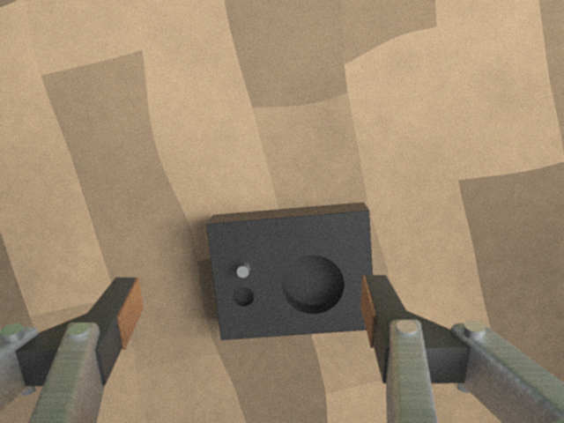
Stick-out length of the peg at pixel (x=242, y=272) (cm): 0.7
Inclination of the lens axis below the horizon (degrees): 78
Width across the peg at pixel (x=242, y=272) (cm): 0.6
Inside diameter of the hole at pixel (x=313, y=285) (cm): 3.5
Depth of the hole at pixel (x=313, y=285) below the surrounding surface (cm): 1.3
